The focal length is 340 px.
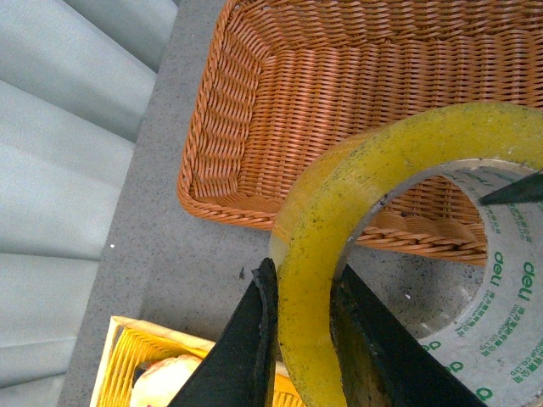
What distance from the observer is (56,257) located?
1.279 ft

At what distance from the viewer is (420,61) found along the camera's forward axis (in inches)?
12.31

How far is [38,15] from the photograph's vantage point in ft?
1.15

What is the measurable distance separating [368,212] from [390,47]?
12.00 inches

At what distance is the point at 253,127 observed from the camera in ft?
1.24

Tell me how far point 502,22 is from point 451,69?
0.05m

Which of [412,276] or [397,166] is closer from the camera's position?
[397,166]

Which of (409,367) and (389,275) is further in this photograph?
(389,275)

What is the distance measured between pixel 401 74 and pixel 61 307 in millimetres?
453

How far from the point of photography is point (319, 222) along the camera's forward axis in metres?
0.09

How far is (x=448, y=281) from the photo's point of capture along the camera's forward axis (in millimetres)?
268

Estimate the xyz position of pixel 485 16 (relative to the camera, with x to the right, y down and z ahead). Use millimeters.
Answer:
(181, -162, 283)

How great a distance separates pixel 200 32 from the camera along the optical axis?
18.48 inches

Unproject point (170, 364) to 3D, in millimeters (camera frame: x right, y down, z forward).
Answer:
(-83, 128, 277)

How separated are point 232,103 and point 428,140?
0.31 meters

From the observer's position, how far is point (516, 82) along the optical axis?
0.27 m

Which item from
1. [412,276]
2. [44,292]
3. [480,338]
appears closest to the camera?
[480,338]
